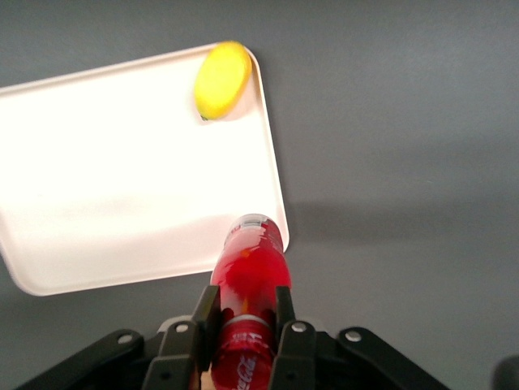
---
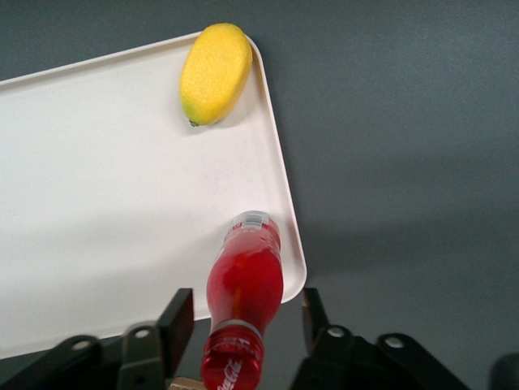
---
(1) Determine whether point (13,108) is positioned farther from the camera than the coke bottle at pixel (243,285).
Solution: yes
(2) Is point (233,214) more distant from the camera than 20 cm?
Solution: yes
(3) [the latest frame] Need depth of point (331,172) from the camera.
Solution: Looking through the camera, point (331,172) is about 30.1 cm away.
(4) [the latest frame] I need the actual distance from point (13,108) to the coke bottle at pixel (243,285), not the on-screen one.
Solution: The segment joining point (13,108) and the coke bottle at pixel (243,285) has a length of 28.3 cm.
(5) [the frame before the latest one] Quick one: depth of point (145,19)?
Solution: Judging by eye, point (145,19) is 33.6 cm from the camera.
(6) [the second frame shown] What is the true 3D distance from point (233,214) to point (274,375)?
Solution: The vector from point (233,214) to point (274,375) has a length of 18.4 cm.
